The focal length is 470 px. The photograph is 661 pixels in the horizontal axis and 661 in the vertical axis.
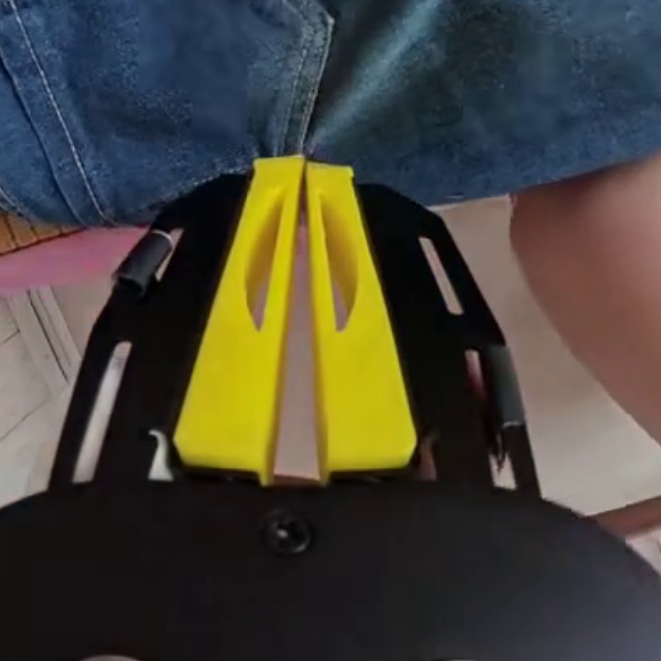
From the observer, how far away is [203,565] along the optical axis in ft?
0.177

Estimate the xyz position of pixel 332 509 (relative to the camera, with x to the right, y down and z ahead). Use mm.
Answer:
(0, 22, 59)

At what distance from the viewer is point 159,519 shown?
57mm

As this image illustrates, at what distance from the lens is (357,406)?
0.076m

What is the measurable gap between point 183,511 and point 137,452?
0.014m

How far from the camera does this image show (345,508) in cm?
5.9

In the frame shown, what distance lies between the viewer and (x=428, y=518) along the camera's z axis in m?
0.059

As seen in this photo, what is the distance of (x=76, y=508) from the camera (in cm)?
5.6

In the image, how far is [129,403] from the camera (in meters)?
0.072

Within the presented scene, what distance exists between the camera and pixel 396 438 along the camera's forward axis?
72 millimetres

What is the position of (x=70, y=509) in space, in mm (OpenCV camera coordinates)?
(-32, 25, 56)

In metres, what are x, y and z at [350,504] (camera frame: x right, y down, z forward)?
(0.003, 0.022, 0.060)

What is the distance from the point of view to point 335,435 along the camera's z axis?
0.239ft
